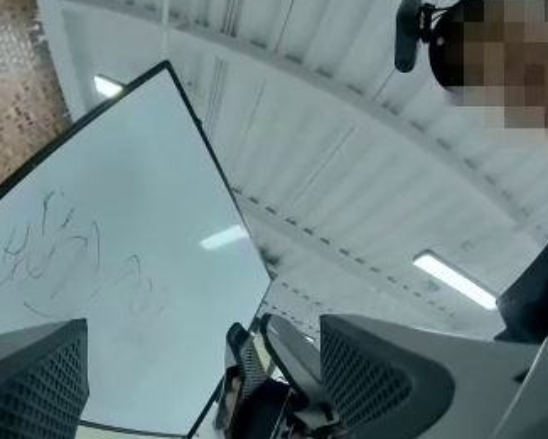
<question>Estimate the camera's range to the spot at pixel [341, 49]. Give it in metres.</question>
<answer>approximately 1.471 metres</answer>
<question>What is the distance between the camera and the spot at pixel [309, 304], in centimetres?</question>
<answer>approximately 493.6 centimetres</answer>
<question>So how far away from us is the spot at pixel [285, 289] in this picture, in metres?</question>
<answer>approximately 4.790 metres</answer>
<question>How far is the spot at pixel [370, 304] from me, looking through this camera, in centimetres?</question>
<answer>approximately 404.3 centimetres</answer>
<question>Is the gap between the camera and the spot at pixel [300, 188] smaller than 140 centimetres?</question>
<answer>no</answer>
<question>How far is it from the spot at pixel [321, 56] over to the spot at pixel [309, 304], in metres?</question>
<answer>approximately 4.354 metres</answer>
